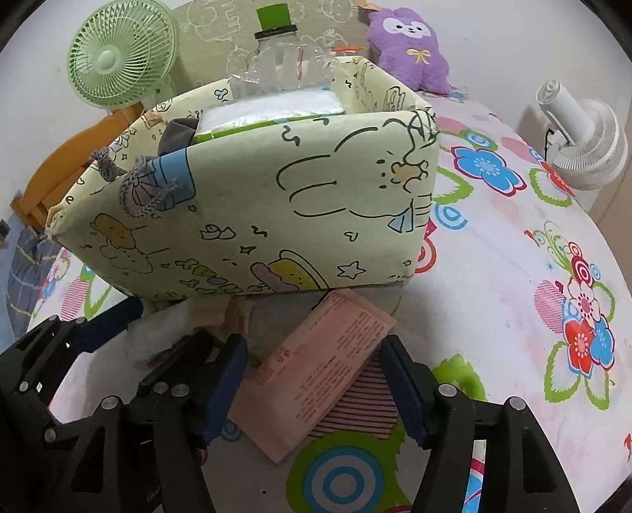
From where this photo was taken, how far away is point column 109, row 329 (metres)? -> 0.118 metres
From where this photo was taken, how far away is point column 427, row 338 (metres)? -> 0.118 metres
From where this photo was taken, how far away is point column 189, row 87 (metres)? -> 0.451 metres
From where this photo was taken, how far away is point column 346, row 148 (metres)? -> 0.071 metres
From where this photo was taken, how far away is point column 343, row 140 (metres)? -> 0.069 metres
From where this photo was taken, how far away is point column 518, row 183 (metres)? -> 0.183 metres
